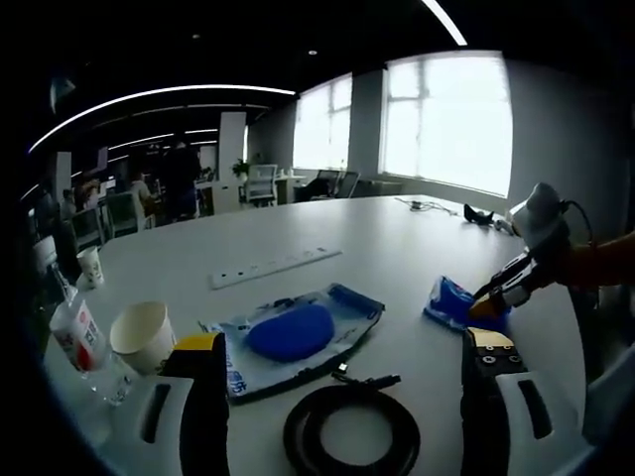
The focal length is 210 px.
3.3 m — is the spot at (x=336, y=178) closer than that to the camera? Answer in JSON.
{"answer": true}
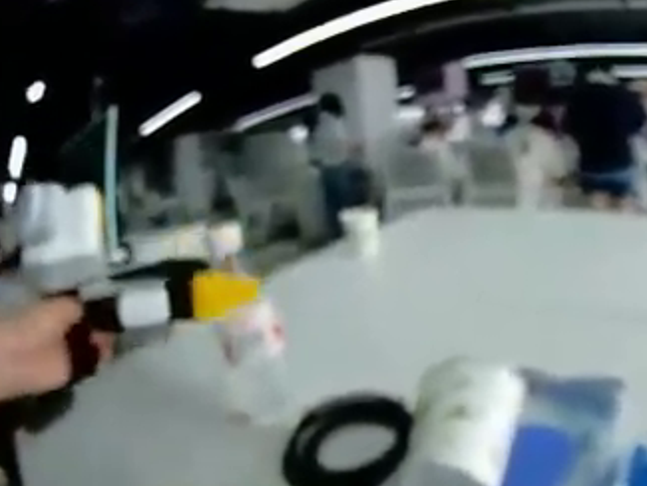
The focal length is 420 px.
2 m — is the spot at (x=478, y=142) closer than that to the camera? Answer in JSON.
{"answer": false}
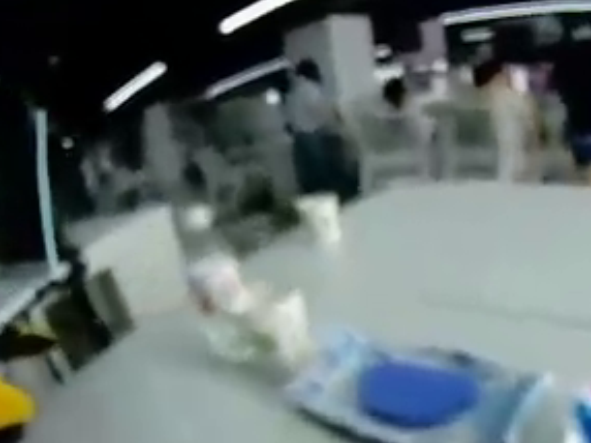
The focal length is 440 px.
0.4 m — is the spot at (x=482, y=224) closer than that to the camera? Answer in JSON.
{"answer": false}
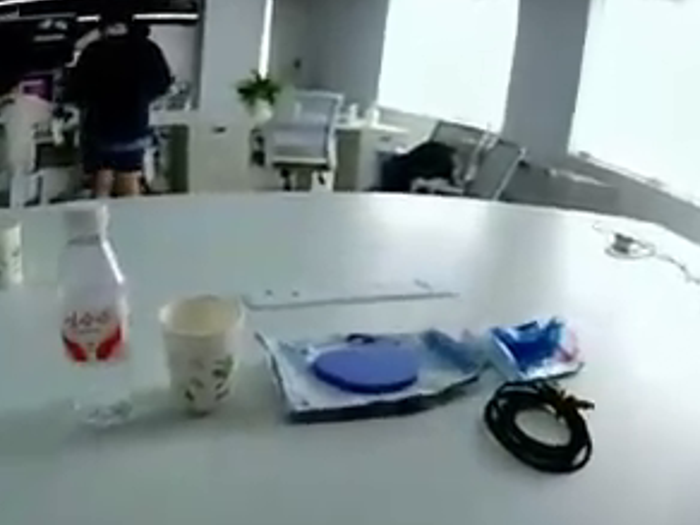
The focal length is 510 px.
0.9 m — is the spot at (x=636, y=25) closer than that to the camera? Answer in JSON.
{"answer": false}
